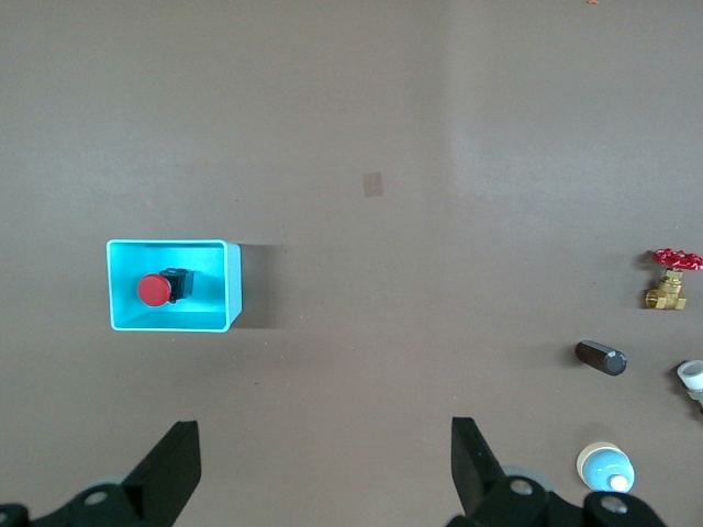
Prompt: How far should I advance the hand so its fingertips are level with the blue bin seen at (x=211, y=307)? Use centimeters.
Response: Approx. 40.3 cm

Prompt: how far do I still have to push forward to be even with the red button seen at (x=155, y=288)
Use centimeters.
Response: Approx. 32.8 cm

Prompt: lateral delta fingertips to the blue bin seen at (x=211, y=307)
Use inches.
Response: Left: 7.2 in

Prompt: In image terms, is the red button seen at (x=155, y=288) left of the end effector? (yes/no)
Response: Yes

